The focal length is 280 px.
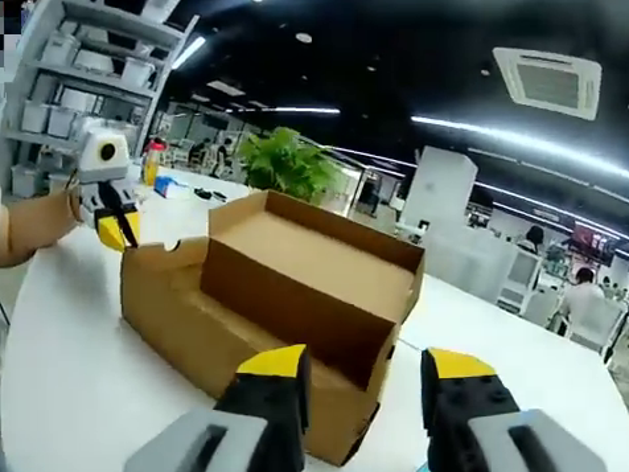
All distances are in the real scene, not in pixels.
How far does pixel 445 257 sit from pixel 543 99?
2.129m

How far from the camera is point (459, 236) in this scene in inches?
44.65

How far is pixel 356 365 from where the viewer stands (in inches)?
12.94

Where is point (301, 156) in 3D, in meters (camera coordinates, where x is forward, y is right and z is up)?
(0.852, -0.043, 0.248)

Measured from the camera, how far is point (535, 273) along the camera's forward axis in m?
1.802

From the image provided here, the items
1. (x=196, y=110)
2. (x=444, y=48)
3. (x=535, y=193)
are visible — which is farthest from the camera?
(x=196, y=110)

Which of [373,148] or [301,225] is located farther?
[373,148]

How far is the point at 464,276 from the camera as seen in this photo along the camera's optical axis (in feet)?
3.514

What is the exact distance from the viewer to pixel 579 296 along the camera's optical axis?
1.466m

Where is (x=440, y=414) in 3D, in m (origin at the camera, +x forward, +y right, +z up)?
(0.061, 0.034, -0.052)

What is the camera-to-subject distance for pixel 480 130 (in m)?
3.310

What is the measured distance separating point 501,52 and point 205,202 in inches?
93.07

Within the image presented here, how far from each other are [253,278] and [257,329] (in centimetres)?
7.1

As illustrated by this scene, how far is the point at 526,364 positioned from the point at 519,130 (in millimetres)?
3677

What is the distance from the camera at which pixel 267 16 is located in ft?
8.431

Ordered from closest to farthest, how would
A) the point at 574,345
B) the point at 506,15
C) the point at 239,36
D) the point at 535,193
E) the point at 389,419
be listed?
the point at 389,419 → the point at 574,345 → the point at 506,15 → the point at 239,36 → the point at 535,193

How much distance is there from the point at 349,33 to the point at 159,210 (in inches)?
115.57

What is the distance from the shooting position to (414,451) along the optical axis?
8.00 inches

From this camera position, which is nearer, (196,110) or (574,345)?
(574,345)

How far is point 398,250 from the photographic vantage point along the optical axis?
1.402 ft

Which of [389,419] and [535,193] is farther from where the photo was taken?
[535,193]

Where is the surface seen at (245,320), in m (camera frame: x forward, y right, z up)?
(0.372, -0.100, -0.118)

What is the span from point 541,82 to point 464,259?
194.8 centimetres
